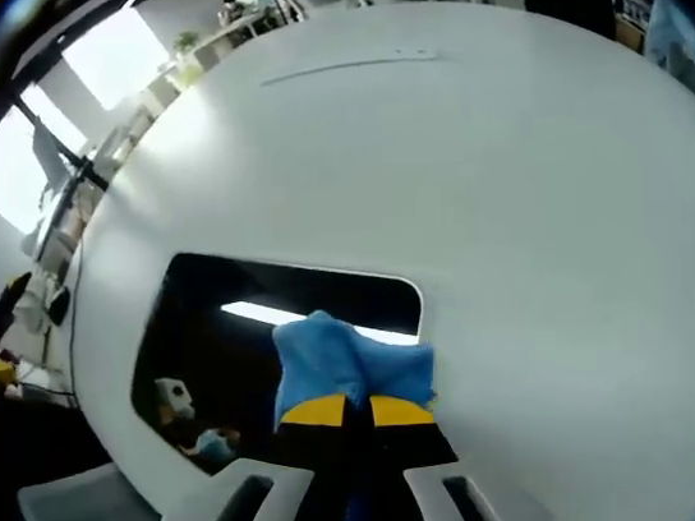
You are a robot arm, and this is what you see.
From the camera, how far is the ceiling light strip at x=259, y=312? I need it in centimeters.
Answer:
Approximately 16.9cm.
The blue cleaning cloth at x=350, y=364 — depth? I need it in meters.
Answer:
Approximately 0.113m.
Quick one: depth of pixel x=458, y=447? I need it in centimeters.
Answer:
Approximately 10.6cm.
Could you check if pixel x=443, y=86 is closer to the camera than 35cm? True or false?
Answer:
True.
